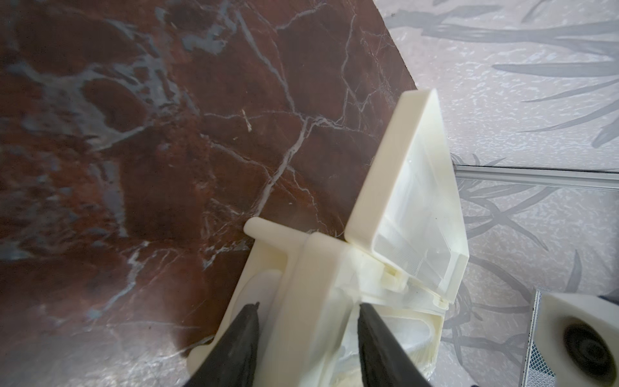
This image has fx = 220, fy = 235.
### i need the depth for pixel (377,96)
243 mm

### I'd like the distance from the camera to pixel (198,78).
108 mm

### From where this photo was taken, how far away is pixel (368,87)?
227 mm

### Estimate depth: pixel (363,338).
86 mm

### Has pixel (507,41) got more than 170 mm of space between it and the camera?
Yes

